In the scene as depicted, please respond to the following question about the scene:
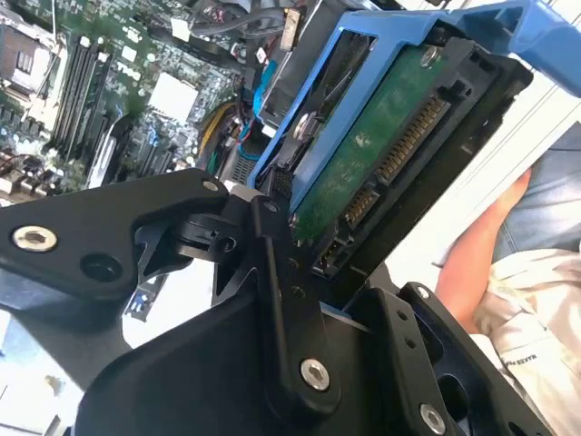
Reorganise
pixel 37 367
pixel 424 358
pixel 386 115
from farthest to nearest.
1. pixel 386 115
2. pixel 424 358
3. pixel 37 367

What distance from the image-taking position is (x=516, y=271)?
72.8cm

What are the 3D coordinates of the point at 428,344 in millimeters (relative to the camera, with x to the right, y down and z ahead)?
(41, 38, 106)

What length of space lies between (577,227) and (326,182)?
824 mm

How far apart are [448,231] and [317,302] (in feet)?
1.710

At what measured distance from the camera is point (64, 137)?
426mm

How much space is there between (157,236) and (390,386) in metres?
0.067

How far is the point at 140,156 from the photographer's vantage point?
0.449 m

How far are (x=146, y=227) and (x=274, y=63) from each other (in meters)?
0.272

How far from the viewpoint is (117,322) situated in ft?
0.223

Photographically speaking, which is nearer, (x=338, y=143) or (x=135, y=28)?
(x=338, y=143)

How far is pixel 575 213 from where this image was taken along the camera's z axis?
71.6 cm

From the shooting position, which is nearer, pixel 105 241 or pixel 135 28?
pixel 105 241

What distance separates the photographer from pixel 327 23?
0.261m

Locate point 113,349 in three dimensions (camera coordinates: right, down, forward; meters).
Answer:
(-0.032, 0.024, 0.065)

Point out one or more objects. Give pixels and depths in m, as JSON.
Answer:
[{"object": "green circuit board", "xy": [363, 154], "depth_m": 0.106}]

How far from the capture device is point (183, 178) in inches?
4.10

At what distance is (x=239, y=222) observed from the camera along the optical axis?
0.111 m
